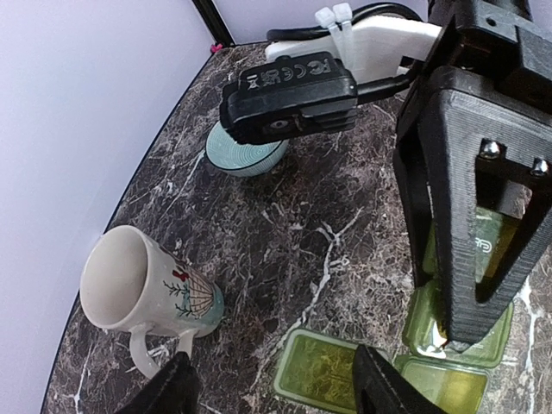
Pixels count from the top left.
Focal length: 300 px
Q1. Let me know the depth of the spot at pixel (127, 278).
A1. roughly 0.270 m

Q2. What's the camera's distance to the spot at pixel (522, 279)?
A2. roughly 0.071 m

Q3. What distance is the spot at pixel (423, 147) from the camera at?
A3. roughly 0.087 m

Q4. Find the distance between the spot at pixel (339, 229) and the camera.
A4. roughly 0.318 m

Q5. Is the spot at pixel (28, 153) farther from the camera than the spot at pixel (106, 229), or is it the other way around?
A5. the spot at pixel (106, 229)

Q6. What's the spatial distance between the spot at pixel (522, 279) and the spot at pixel (423, 147)?
A6. roughly 0.057 m

Q7. distance camera the spot at pixel (507, 251)
A7. roughly 0.080 m

